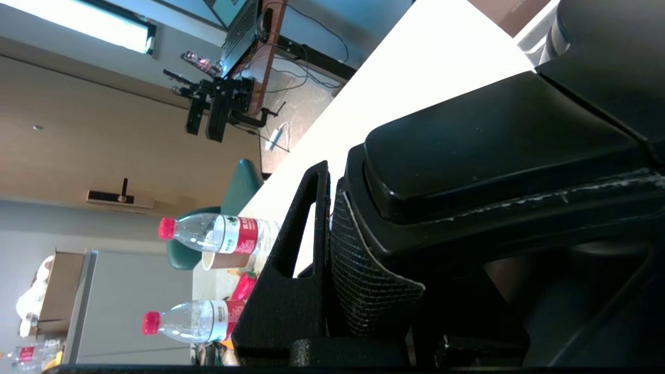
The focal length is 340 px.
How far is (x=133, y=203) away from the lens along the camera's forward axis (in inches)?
92.95

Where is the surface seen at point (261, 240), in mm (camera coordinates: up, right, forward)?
(-87, -128, 600)

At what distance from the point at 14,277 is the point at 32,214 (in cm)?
40.0

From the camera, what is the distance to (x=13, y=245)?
1.976 metres

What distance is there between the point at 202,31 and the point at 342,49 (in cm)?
70.3

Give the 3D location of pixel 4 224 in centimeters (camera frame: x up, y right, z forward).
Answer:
(-19.5, -197.0, 199.8)

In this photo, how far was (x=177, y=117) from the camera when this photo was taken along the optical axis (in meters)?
2.852

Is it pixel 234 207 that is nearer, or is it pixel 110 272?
pixel 234 207

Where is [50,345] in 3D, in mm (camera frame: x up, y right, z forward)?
(-865, -1591, 1872)

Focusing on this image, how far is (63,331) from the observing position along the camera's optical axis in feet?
6.248

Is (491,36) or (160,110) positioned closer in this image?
(491,36)

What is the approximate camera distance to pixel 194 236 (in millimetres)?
548

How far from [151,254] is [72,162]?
0.834m

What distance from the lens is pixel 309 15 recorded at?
5.298ft

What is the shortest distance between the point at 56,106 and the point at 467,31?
2.907m

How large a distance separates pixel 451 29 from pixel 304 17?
1408 mm

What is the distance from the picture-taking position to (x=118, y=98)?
2624 mm

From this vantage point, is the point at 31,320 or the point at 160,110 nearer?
the point at 31,320

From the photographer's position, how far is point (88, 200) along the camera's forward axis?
7.273 ft

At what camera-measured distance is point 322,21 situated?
5.405ft

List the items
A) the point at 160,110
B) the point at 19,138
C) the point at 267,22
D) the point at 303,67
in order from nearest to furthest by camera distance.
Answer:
1. the point at 267,22
2. the point at 303,67
3. the point at 19,138
4. the point at 160,110

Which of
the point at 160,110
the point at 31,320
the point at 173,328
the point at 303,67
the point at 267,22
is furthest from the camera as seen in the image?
the point at 160,110

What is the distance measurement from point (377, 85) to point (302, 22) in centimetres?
133.4
